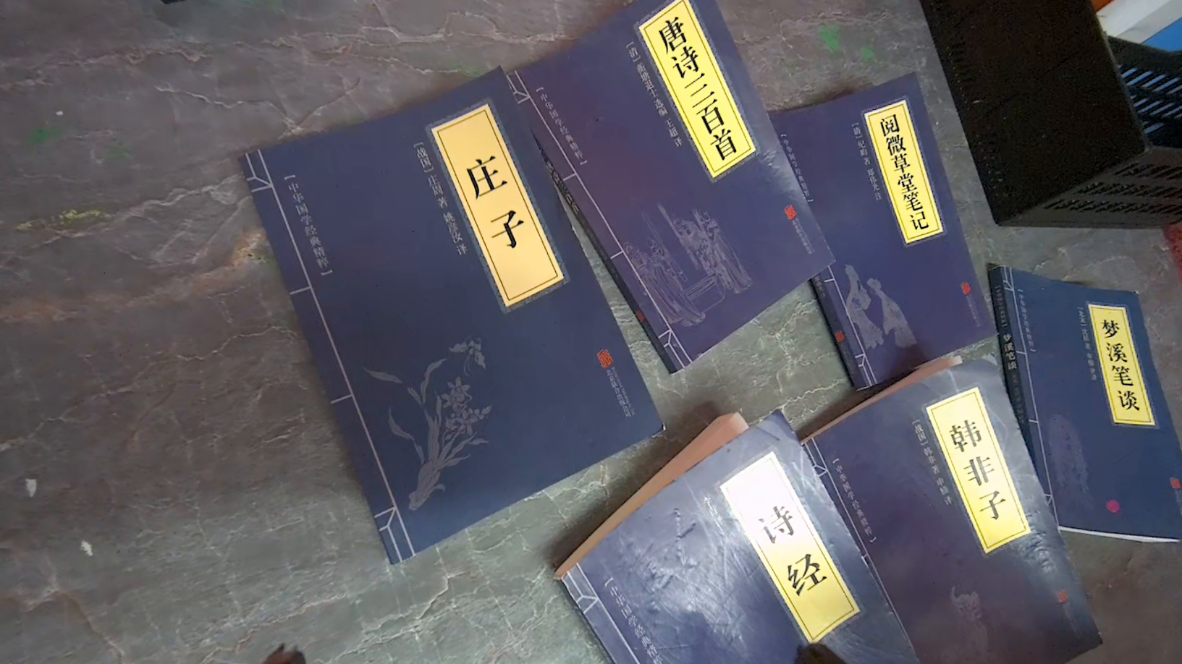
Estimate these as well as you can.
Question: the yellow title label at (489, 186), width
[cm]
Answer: 3.2

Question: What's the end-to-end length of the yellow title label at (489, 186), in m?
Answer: 0.094

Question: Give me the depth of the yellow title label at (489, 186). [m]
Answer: 0.240

